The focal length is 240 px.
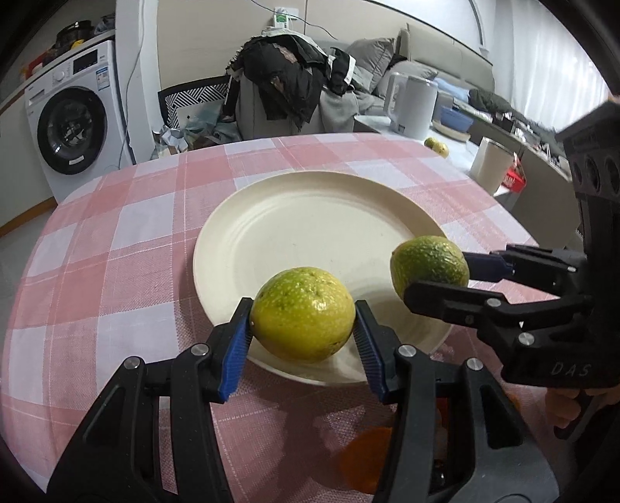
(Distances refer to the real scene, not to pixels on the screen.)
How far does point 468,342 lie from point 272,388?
14.3 centimetres

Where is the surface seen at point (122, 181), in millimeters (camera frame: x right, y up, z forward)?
(-266, 89, 265)

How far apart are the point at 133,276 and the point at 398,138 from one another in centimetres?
48.8

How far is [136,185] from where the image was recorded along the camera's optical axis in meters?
0.258

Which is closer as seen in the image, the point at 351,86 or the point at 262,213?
the point at 262,213

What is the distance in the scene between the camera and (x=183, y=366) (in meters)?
0.064

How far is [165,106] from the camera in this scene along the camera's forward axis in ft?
4.006

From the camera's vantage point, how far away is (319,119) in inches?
40.56

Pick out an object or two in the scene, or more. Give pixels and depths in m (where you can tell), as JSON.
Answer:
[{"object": "mug", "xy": [492, 165], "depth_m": 0.448}, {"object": "orange fruit", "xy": [366, 461]}, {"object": "cream plate", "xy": [310, 217], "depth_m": 0.214}, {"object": "white kettle", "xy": [415, 106], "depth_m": 0.633}, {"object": "pink checked tablecloth", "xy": [116, 252], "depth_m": 0.176}, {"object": "yellow-green fruit", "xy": [303, 314], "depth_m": 0.093}]

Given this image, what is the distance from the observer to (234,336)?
8.5 centimetres

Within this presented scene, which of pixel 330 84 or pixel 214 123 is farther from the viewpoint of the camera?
pixel 214 123

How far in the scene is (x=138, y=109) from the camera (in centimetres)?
83.9

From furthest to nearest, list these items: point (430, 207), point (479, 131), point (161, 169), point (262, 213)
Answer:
1. point (479, 131)
2. point (161, 169)
3. point (430, 207)
4. point (262, 213)

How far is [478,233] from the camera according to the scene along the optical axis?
229 millimetres

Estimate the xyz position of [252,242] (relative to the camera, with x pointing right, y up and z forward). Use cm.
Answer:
(-4.1, 0.0, 18.6)

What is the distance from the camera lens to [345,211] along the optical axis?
225 millimetres

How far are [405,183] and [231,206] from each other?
22.3 cm

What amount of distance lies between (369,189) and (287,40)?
99.8 centimetres
